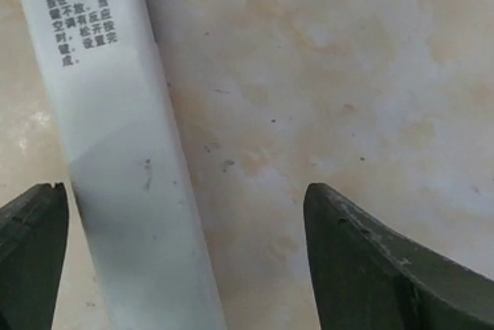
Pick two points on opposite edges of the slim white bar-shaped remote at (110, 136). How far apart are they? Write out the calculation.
Physical size ≈ 2.9 cm
Endpoints: (63, 149), (174, 121)
Size in pixels = √((174 − 63)² + (149 − 121)²) = 114 px
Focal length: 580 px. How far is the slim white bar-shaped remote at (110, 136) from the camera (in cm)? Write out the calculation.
Depth = focal length × physical size ÷ size in pixels = 580 × 2.9 ÷ 114 = 14.8 cm
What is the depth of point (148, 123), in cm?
14.6
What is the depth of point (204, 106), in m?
0.169
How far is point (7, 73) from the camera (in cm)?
17.0
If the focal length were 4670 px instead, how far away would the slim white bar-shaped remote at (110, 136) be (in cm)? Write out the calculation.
Depth = focal length × physical size ÷ size in pixels = 4670 × 2.9 ÷ 114 = 118.8 cm
